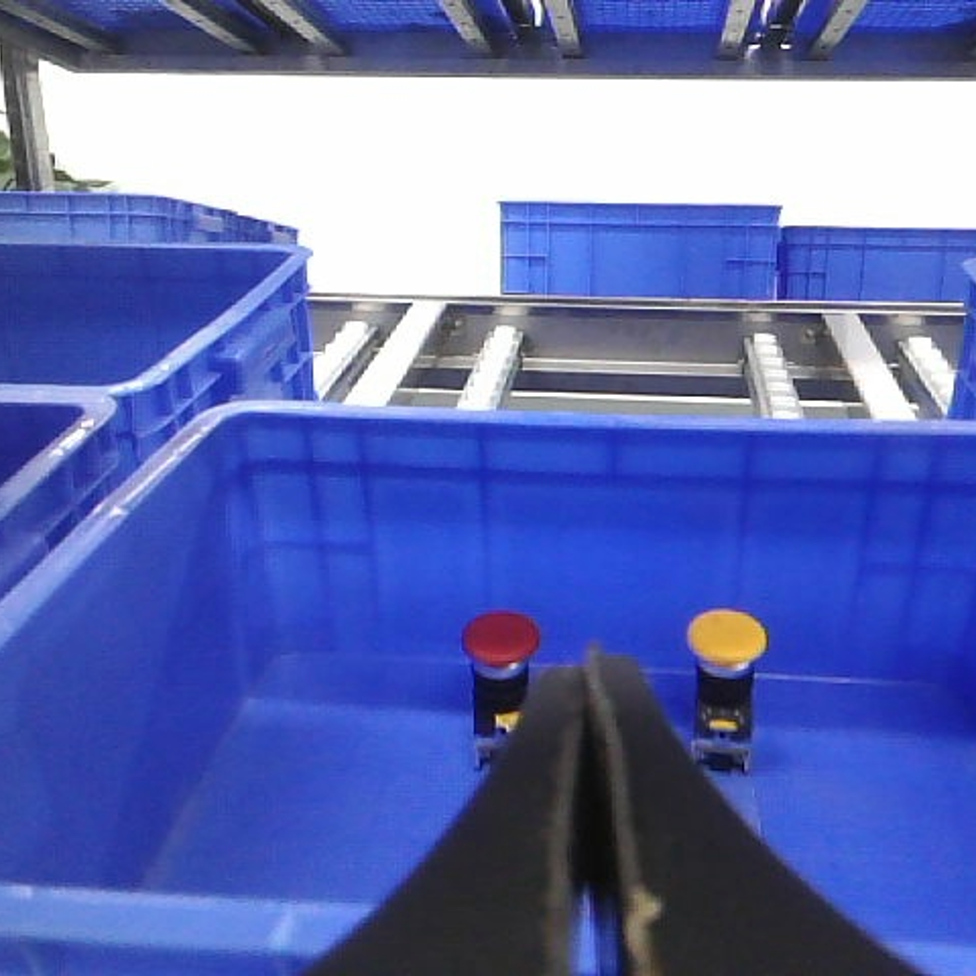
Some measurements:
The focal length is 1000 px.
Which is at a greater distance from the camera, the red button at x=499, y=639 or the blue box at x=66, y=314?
the blue box
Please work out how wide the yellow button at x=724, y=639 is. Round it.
4 centimeters
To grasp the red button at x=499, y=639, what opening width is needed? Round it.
4 centimeters
